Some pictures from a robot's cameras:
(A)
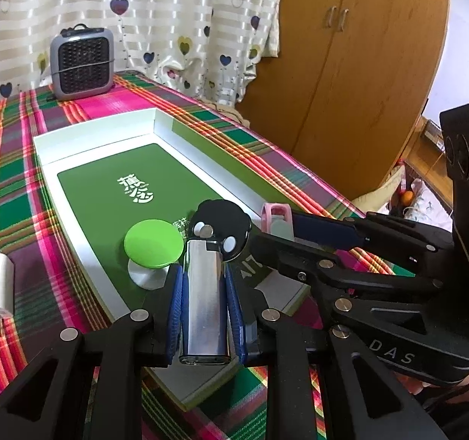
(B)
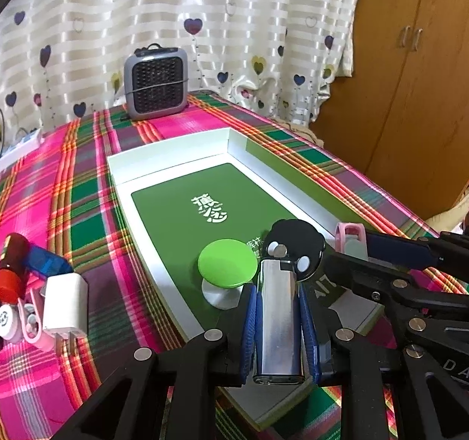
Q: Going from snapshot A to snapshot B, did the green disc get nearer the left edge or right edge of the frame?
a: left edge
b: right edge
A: b: right edge
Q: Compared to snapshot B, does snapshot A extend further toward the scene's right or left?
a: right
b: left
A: a: right
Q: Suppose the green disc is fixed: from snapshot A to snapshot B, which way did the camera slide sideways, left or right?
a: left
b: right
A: a: left
